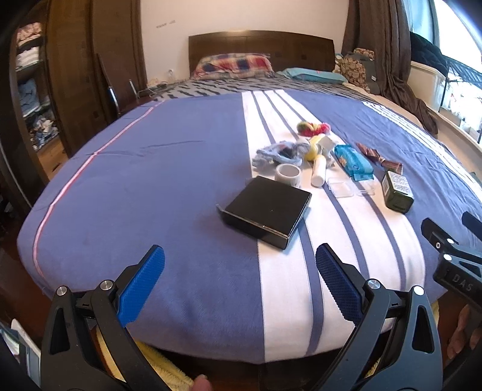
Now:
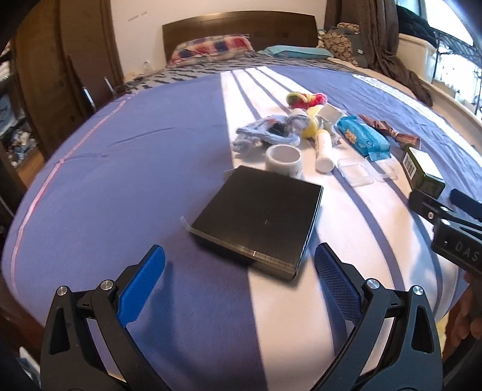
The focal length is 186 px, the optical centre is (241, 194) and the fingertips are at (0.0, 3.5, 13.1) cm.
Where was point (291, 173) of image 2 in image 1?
[292, 184]
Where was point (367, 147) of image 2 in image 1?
[353, 170]
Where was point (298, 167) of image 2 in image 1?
[297, 180]
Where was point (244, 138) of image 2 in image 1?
[261, 157]
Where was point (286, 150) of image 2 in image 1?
[290, 168]
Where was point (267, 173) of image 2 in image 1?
[276, 182]
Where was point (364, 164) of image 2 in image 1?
[348, 182]
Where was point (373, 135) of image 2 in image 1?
[360, 160]
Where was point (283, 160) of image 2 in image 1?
[287, 175]
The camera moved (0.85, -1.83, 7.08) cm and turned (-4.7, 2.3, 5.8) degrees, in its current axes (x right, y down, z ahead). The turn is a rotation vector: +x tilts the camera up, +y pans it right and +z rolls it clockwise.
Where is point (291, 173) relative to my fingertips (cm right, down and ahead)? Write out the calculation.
In image 1: (292, 184)
Lens distortion: too large to triangulate
Depth ≈ 15.1 cm
Right of the camera = (x - centre x) × depth / focal length = (291 - 241) × 15.1 / 186 = 4.1 cm
Down from the camera = (y - centre y) × depth / focal length = (173 - 194) × 15.1 / 186 = -1.7 cm
From the fingertips = (right, down, depth) - fingertips = (4.1, -1.7, 15.1) - (0.0, 3.5, 13.1) = (4.1, -5.2, 2.0) cm
Between the fingers? no
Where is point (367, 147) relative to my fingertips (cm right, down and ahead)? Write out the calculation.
In image 1: (353, 170)
Lens distortion: too large to triangulate
Depth ≈ 17.2 cm
Right of the camera ≈ 14.4 cm
Down from the camera ≈ -5.4 cm
From the fingertips = (right, down, depth) - fingertips = (14.4, -5.4, 17.2) - (0.0, 3.5, 13.1) = (14.4, -8.9, 4.1) cm
Between the fingers? no
